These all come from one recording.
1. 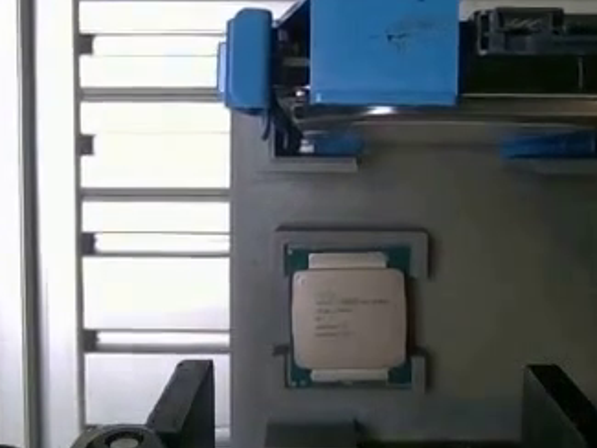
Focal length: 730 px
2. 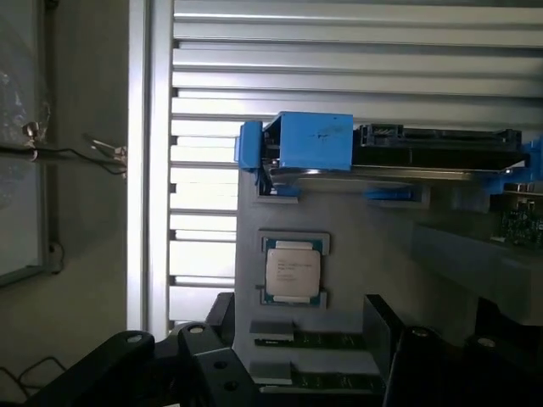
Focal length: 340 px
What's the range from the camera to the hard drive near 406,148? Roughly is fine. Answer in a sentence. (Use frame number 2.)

It's roughly 0.12 m from the lens.

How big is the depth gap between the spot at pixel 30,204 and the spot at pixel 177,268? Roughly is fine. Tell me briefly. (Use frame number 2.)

Roughly 0.71 m.

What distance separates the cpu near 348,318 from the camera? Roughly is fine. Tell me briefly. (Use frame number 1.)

Maybe 0.27 m.

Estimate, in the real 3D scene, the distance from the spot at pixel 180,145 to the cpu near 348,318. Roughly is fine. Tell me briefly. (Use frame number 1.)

Best guess: 0.09 m.

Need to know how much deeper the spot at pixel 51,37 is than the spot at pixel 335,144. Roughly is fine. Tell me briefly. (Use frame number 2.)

Roughly 0.93 m.

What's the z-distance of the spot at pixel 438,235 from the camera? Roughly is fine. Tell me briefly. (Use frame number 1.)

Somewhere near 0.28 m.

